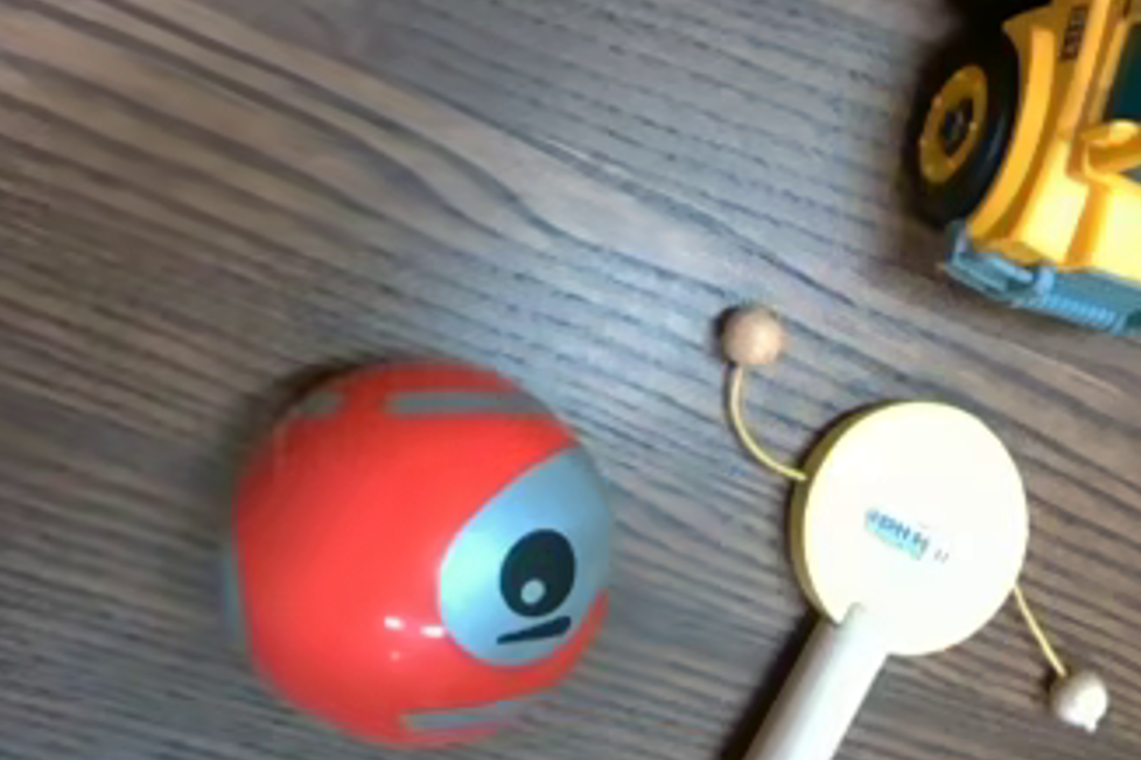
The breadth of the red ball is about 5.2 centimeters.
